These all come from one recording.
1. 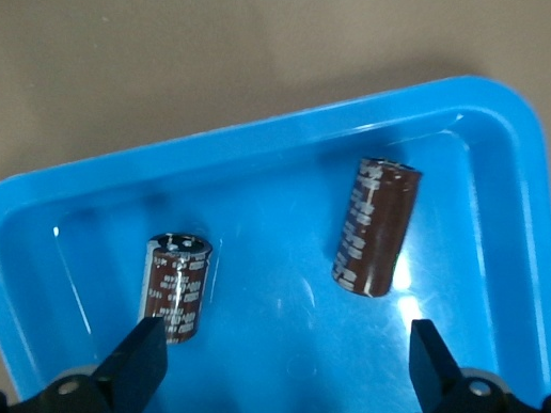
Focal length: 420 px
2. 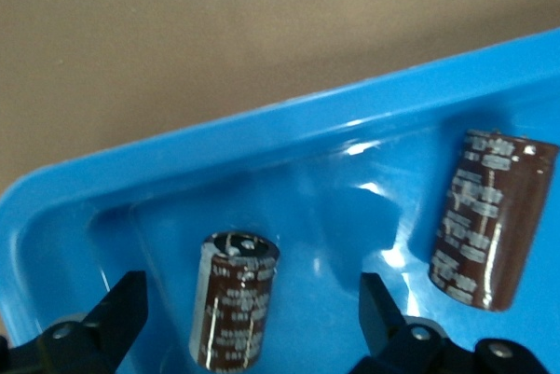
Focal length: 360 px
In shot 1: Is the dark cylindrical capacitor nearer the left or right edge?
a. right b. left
a
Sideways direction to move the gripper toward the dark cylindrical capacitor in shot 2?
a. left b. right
b
